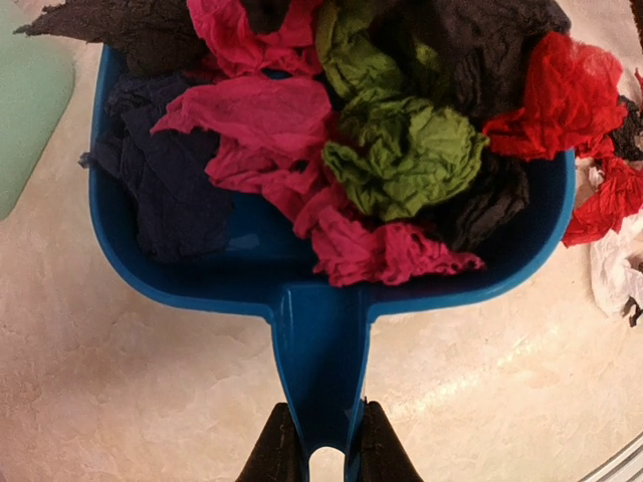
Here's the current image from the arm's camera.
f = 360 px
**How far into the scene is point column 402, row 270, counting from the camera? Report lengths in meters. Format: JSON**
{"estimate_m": 0.072}

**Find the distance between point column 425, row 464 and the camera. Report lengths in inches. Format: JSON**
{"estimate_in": 7.6}

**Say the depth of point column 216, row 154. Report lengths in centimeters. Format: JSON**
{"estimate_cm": 7.9}

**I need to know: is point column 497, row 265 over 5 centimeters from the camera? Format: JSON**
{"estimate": true}

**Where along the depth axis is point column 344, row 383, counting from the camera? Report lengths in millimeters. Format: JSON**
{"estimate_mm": 78}

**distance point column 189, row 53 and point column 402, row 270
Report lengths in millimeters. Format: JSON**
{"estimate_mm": 71}

